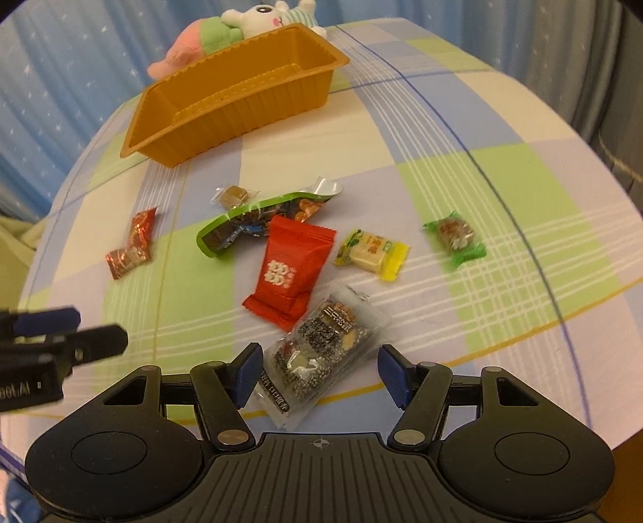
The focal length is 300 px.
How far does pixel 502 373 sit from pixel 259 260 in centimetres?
18.5

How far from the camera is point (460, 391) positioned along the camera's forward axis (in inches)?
3.16

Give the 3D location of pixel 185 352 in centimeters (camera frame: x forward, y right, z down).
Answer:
(20.0, -10.0, 5.4)

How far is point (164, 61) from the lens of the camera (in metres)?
0.466

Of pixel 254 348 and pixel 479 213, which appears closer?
pixel 254 348

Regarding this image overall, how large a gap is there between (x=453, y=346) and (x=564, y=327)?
84 mm

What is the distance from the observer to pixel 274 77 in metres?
0.385

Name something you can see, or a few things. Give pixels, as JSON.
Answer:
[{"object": "clear nut packet", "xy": [322, 354]}]

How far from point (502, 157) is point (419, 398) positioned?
0.848ft

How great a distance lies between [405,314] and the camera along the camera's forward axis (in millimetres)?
182

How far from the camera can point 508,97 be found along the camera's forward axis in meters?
0.277

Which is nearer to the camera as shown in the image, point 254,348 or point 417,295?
point 254,348

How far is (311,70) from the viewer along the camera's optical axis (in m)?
0.256

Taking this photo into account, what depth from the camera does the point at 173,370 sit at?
194 mm

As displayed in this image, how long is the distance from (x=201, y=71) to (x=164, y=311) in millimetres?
384

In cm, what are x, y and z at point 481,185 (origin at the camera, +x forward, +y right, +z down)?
(21.8, 13.5, -7.8)

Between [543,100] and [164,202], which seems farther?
[543,100]

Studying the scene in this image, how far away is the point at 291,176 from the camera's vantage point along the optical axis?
0.266m
